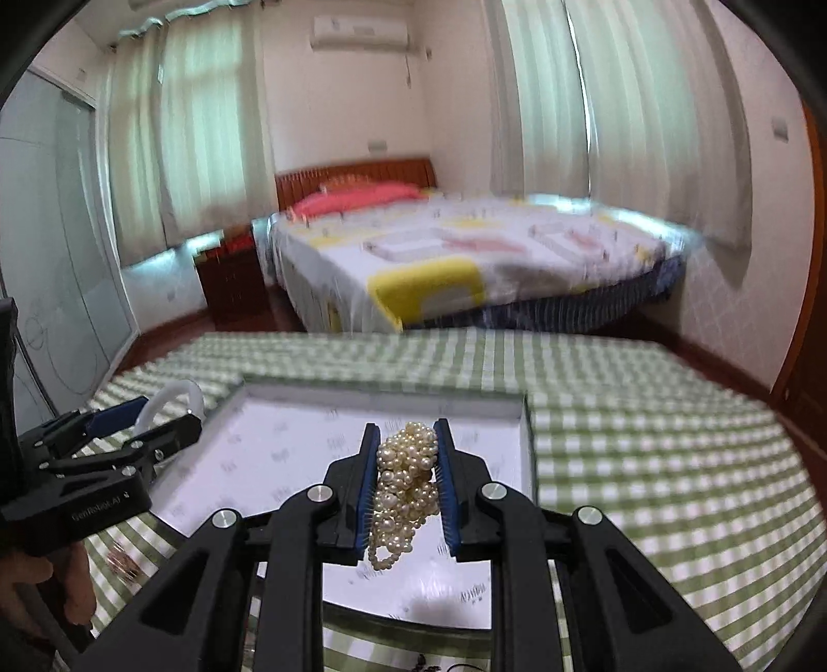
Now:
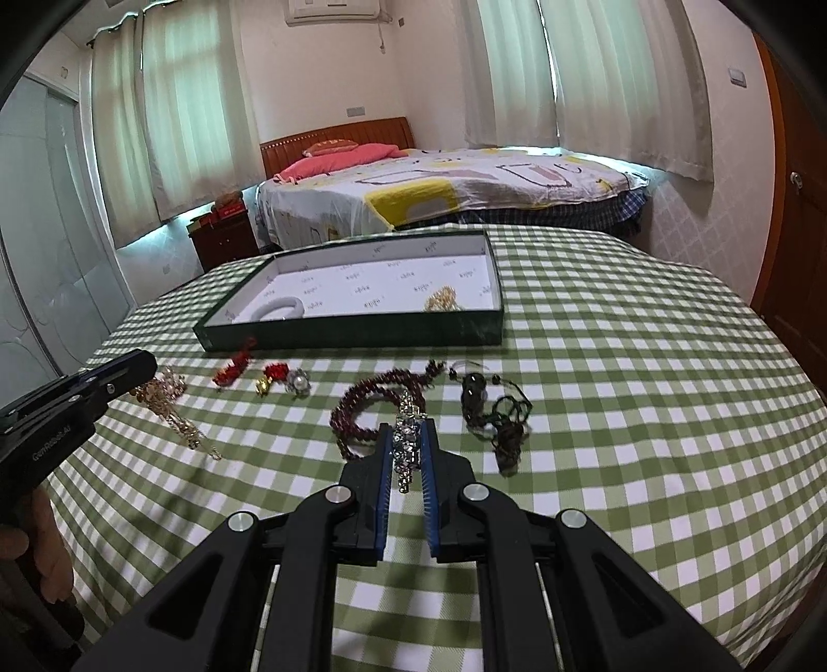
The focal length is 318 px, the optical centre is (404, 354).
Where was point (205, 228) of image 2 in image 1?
[211, 262]
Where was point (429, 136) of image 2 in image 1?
[452, 176]
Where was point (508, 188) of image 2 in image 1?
[543, 271]
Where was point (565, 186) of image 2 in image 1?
[602, 262]
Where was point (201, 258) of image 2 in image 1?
[205, 292]
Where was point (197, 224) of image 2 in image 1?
[203, 257]
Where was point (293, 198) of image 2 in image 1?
[299, 251]
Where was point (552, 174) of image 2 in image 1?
[588, 244]
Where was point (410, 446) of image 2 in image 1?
moved
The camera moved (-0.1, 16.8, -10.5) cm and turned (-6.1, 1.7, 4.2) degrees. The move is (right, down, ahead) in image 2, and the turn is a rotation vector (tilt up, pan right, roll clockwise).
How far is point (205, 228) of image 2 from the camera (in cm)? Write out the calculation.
Same point in image 1: (211, 262)
Lens distortion: too large to triangulate
Depth by eye: about 177.1 cm
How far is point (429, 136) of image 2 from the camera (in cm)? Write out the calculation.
Same point in image 1: (452, 176)
Lens distortion: too large to triangulate
Depth by eye: about 234.1 cm
